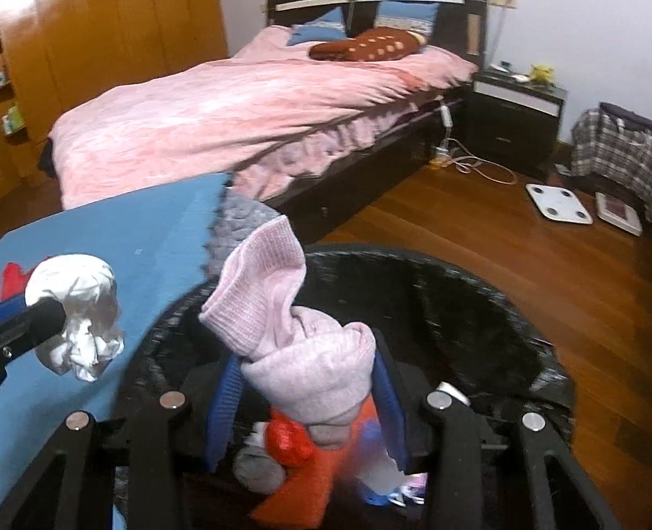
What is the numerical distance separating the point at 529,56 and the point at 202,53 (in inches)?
120.19

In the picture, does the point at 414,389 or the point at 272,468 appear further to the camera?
the point at 272,468

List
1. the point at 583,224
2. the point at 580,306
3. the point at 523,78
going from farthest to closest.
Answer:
the point at 523,78 > the point at 583,224 > the point at 580,306

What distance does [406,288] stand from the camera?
314 millimetres

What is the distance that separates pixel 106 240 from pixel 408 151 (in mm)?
1244

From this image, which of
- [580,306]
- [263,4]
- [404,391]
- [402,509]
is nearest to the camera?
[404,391]

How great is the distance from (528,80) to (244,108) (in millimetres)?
1441

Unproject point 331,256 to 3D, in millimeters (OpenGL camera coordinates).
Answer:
(5, 8, -323)

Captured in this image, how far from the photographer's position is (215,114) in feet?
2.551

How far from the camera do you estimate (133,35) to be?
6.970ft

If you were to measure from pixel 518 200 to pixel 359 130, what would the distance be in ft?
2.584

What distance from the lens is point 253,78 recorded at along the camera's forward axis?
1.141 metres

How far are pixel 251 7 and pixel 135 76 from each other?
1.311 m

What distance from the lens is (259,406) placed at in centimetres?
32.8

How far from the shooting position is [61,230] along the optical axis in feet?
1.481

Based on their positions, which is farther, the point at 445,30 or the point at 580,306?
the point at 445,30

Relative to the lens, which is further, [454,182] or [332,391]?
[454,182]

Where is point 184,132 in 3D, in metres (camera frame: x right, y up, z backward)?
(-0.352, 0.333, -0.719)

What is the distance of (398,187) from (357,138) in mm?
381

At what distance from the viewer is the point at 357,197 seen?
3.954 feet

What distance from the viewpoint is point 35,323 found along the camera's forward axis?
10.0 cm

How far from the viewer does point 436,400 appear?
77 mm

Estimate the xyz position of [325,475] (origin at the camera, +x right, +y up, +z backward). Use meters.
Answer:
(0.002, -0.193, -0.257)
